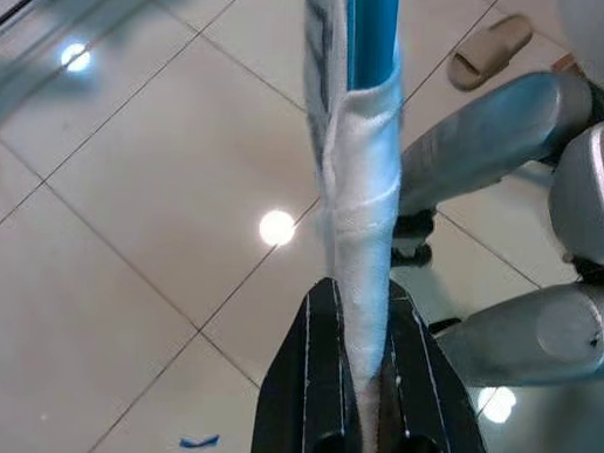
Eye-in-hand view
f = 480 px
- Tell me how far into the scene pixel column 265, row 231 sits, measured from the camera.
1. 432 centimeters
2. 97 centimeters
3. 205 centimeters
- 2
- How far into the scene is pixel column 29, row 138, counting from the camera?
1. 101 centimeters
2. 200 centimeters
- 1
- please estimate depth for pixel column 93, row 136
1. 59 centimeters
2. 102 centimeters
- 2
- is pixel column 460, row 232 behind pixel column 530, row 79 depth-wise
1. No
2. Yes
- 2
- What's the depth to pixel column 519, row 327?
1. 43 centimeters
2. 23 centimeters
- 1
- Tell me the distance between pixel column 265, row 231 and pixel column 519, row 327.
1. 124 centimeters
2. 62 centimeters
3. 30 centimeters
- 2
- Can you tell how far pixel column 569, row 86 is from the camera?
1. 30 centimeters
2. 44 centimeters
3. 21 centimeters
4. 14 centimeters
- 2
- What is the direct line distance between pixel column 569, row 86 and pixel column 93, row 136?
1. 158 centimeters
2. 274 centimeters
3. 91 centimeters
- 3
